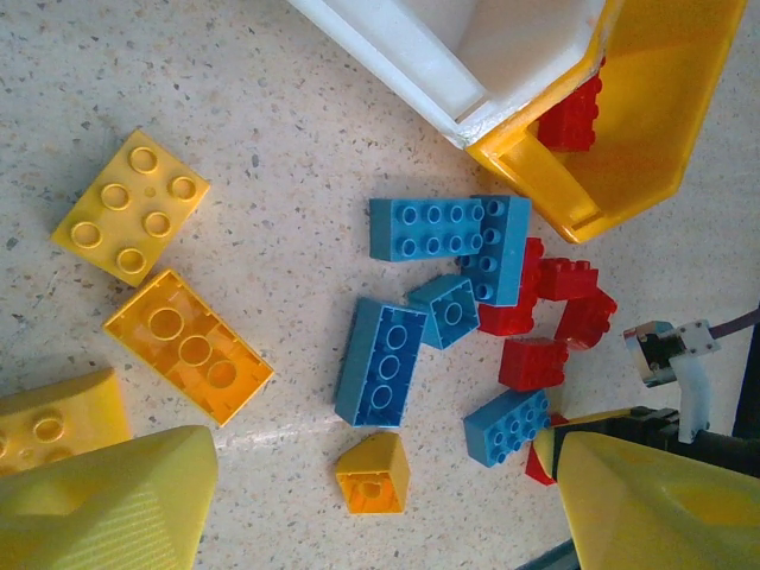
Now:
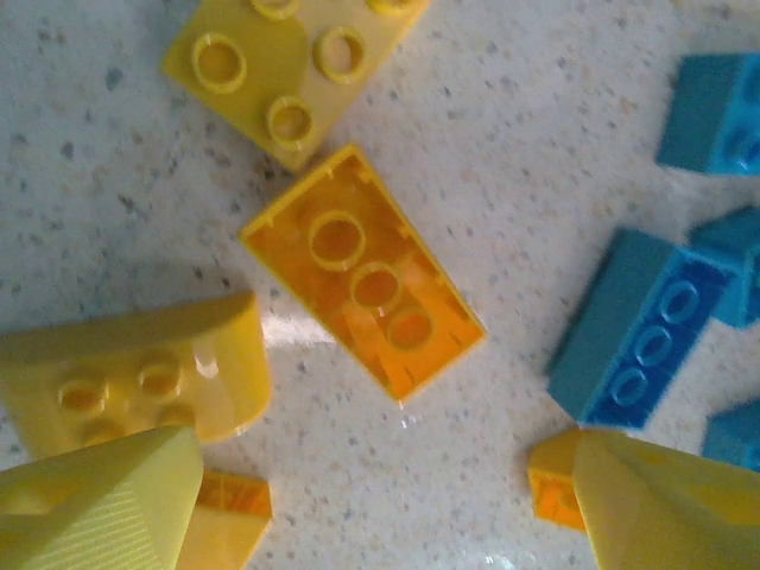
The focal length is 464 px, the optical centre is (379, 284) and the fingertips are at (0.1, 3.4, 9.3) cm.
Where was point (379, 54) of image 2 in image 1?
[180, 220]
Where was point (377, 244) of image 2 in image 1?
[192, 323]
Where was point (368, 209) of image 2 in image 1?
[184, 303]
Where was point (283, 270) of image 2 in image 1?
[133, 346]
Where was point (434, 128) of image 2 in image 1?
[225, 252]
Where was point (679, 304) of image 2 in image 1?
[398, 338]
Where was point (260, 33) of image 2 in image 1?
[110, 218]
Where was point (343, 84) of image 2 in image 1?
[161, 237]
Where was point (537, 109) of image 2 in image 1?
[288, 235]
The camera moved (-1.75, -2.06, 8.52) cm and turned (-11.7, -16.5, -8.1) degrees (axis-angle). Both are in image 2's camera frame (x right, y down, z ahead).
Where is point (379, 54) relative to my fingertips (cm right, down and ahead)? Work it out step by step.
Same point in image 1: (180, 220)
Lens distortion: small
Corrected for the turn = (180, 220) rotated by (11.7, 16.5, 8.1) degrees = (335, 110)
Parallax in y = 110 - 54 = 56 px
Pixels from centre = 110 - 284 = -174 px
Depth = (focal length * move down - pixels from centre * move ahead) / parallax = (464 * (-2.06) - (-174) * 8.52) / 56 = (-955.84 - (-1482.48)) / 56 = 526.64 / 56 = 9.4 cm
Right of the camera = (x - centre x) * depth / focal length = (379 - 379) * 9.4 / 464 = 0.0 cm
Down from the camera = (y - centre y) * depth / focal length = (54 - 284) * 9.4 / 464 = -4.7 cm
From the fingertips = (right, down, depth) - fingertips = (0.0, -4.7, 9.4) - (0.1, 3.4, 9.3) = (-0.1, -8.1, 0.1) cm
Would the fingertips close on that exact spot? no
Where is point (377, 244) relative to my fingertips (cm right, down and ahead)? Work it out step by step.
Same point in image 1: (192, 323)
Lens distortion: small
Corrected for the turn = (192, 323) rotated by (11.7, 16.5, 8.1) degrees = (337, 212)
Parallax in x = 337 - 377 = -40 px
Pixels from centre = 337 - 379 = -42 px
Depth = (focal length * move right - pixels from centre * move ahead) / parallax = (464 * (-1.75) - (-42) * 8.52) / (-40) = (-812 - (-357.84)) / (-40) = -454.16 / (-40) = 11.4 cm
Right of the camera = (x - centre x) * depth / focal length = (377 - 379) * 11.4 / 464 = 0.0 cm
Down from the camera = (y - centre y) * depth / focal length = (244 - 284) * 11.4 / 464 = -1.0 cm
From the fingertips = (right, down, depth) - fingertips = (0.0, -1.0, 11.4) - (0.1, 3.4, 9.3) = (-0.1, -4.4, 2.1) cm
Would the fingertips close on that exact spot? no
